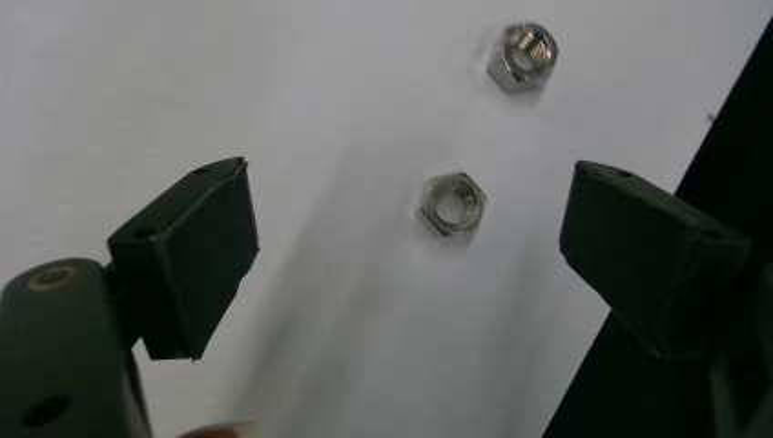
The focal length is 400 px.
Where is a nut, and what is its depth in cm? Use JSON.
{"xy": [524, 57], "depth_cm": 14.8}
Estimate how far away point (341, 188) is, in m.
0.142
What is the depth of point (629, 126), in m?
0.153
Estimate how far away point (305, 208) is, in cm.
14.0
